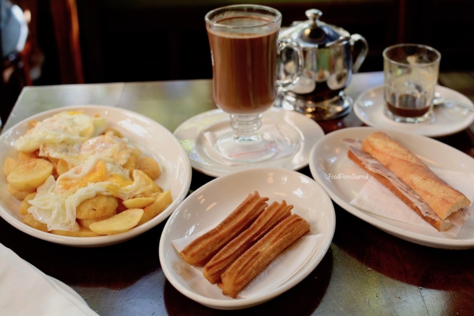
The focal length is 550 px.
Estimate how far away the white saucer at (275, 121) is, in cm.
65.1
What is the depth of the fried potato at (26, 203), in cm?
51.2
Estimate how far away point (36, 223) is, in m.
0.492
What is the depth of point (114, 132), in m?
0.623
